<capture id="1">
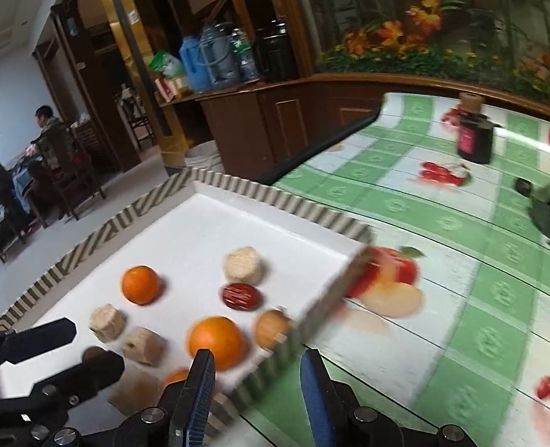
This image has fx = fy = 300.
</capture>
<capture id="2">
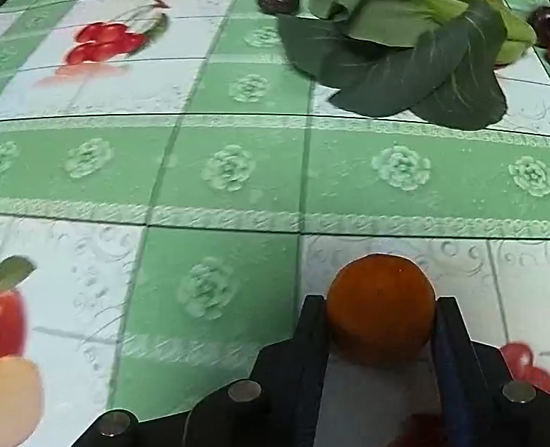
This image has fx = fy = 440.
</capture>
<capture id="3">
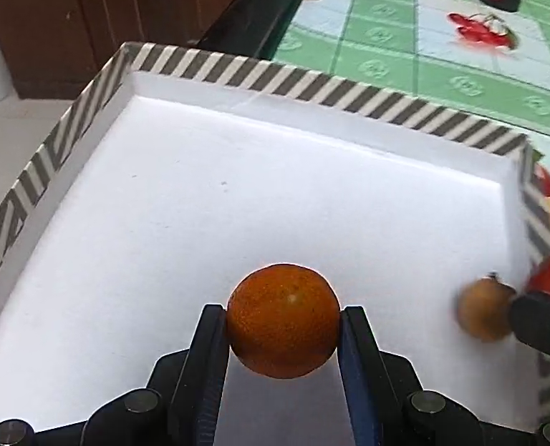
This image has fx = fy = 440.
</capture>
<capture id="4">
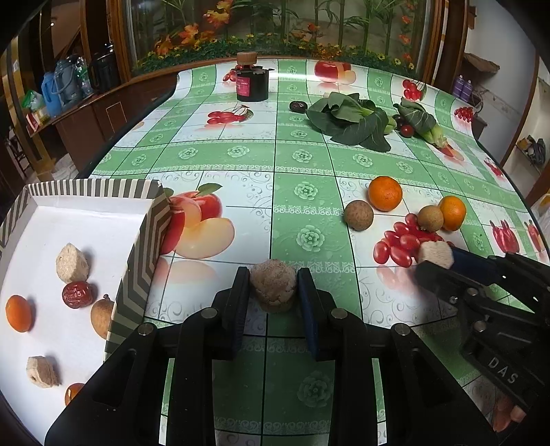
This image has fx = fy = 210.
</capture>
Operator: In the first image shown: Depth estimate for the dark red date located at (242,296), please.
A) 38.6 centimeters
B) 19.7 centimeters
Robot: B
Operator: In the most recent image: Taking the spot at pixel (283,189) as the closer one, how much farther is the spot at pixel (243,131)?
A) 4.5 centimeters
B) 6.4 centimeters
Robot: B
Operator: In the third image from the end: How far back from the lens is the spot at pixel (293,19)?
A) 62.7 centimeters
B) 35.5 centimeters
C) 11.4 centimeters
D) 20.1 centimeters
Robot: D
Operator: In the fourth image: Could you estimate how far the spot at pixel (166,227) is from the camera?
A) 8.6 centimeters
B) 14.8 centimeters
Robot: B
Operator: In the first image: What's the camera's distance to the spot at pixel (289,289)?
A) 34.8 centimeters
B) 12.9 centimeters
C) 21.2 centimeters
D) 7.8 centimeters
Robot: C
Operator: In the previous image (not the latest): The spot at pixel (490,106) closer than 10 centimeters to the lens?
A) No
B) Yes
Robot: A
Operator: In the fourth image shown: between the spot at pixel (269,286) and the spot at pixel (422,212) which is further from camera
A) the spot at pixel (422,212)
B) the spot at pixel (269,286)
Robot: A
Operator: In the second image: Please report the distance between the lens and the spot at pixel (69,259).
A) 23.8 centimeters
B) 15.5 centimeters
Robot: B
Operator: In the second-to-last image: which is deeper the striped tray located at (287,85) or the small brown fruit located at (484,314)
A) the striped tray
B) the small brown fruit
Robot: A
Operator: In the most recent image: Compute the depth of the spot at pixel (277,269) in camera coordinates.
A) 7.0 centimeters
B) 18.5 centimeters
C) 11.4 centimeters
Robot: C
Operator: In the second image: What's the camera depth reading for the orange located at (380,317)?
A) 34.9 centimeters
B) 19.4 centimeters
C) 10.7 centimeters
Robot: C
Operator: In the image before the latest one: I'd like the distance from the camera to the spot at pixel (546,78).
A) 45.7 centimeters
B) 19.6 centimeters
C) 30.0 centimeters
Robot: C
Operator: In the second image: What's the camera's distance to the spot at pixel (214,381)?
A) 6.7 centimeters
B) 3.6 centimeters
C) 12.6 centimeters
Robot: C
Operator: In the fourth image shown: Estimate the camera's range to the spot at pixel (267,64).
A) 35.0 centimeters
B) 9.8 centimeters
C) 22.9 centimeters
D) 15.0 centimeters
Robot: A
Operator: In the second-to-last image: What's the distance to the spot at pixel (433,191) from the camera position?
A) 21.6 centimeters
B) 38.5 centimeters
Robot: A
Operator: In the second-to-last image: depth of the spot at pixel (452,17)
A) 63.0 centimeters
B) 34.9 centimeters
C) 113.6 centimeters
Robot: B
